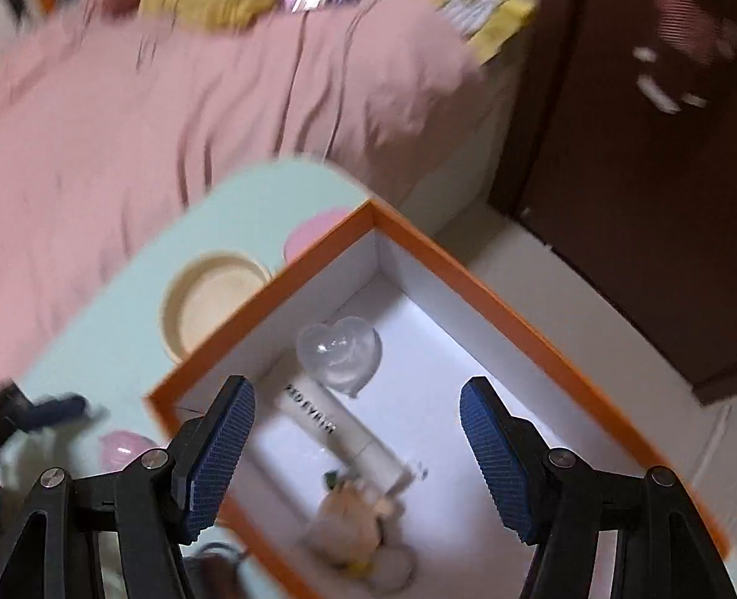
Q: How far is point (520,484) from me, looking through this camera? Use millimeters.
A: 69 millimeters or so.
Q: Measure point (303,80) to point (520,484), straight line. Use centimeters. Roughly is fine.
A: About 48 centimeters apart.
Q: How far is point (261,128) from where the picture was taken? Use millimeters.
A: 388 millimeters, roughly.
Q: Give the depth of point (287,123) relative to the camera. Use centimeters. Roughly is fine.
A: It's roughly 39 centimeters from the lens.
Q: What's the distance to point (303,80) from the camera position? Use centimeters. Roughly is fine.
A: Looks like 41 centimeters.
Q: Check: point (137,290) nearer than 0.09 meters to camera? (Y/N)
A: N
